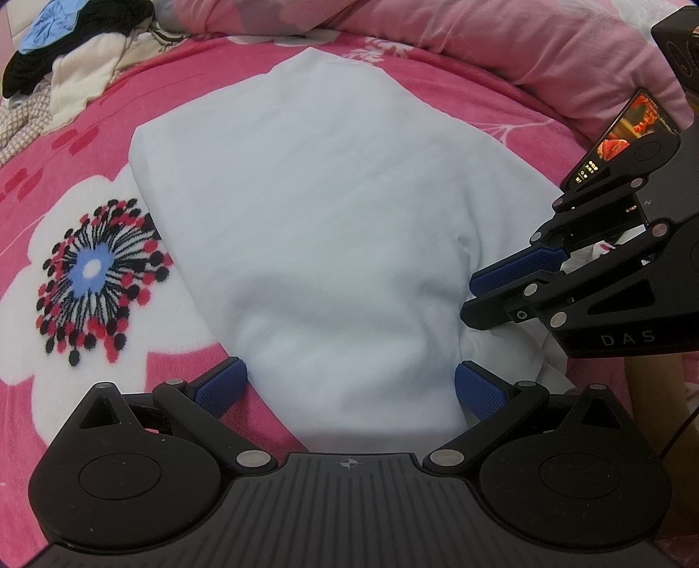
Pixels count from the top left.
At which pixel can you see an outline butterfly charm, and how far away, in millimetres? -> can't see any outline butterfly charm
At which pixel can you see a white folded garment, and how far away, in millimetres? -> <328, 196>, 171 mm
